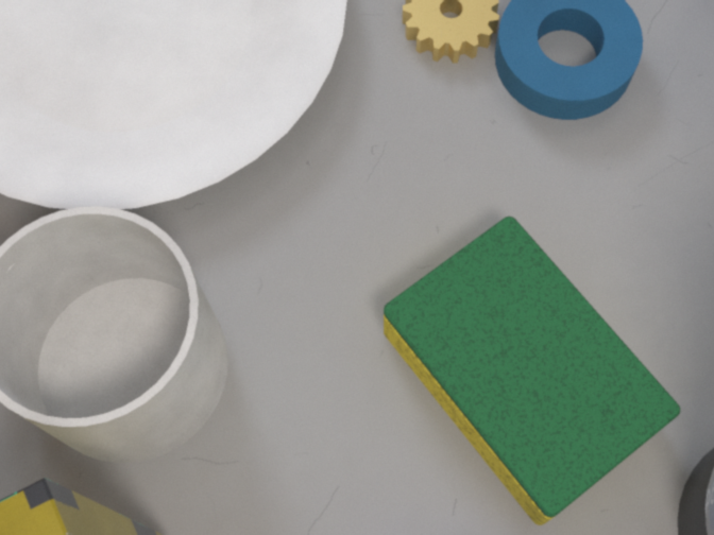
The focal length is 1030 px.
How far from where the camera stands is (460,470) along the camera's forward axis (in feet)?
1.44

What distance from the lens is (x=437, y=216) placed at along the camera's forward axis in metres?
0.48

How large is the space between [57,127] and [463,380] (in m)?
0.23

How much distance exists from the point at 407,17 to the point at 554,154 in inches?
3.94

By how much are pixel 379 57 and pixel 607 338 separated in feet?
0.60

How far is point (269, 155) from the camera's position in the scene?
0.49 meters

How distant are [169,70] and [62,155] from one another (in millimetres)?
67

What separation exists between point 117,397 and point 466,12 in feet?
0.81

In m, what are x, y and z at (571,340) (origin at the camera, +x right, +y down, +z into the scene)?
(0.088, 0.030, 0.420)

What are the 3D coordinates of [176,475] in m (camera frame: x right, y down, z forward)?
(-0.077, 0.089, 0.440)

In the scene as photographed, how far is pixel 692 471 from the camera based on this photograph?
1.423ft

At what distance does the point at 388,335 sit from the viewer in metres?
0.45

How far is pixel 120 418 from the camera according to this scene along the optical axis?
0.37 meters

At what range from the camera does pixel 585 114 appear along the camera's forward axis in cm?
49.0

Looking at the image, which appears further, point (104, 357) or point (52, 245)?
point (104, 357)

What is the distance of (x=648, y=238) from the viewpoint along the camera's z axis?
1.549ft

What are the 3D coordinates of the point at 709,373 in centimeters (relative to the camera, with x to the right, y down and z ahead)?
(15.5, 4.7, 45.0)

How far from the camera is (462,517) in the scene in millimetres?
431

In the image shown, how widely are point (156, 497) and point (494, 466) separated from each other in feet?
0.47
